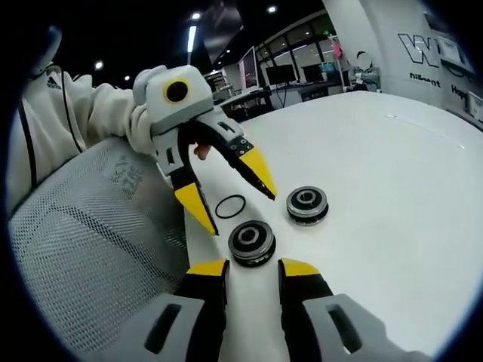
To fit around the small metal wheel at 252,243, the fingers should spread 39 mm.
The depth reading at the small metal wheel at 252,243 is 128 mm.
